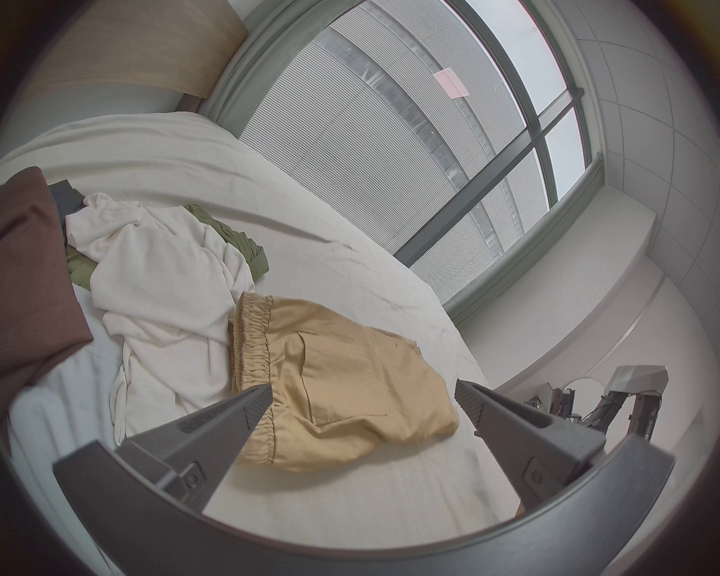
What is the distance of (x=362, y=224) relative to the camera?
1264 mm

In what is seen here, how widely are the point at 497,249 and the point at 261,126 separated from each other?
1.98 m

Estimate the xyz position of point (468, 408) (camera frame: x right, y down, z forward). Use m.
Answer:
(0.053, 0.059, 0.078)

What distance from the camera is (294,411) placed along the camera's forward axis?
16.1cm

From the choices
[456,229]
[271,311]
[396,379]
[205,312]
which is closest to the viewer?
[205,312]

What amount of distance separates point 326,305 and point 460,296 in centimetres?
165.8

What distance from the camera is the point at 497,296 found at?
1.73 metres

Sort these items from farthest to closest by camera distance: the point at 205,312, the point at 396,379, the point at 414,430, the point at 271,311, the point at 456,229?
the point at 456,229, the point at 396,379, the point at 414,430, the point at 271,311, the point at 205,312

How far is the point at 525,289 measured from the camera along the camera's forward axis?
1.57 metres

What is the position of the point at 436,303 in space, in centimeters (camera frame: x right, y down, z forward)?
(53.4, 10.9, 128.2)

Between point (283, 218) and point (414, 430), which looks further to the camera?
point (283, 218)

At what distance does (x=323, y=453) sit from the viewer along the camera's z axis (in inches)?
5.54

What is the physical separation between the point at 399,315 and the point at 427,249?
3.105 ft

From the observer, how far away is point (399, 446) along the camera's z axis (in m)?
0.25

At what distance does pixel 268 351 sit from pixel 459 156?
62.26 inches

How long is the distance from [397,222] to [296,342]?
127.8 cm

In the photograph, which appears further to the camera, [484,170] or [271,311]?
[484,170]

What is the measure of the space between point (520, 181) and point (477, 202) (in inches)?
19.97

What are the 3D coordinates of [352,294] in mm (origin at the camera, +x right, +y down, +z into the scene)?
(-16, 15, 480)

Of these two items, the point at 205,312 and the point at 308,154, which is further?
the point at 308,154

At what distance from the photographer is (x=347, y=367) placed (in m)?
0.26

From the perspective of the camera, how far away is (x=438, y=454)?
282mm

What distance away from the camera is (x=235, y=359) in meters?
0.15
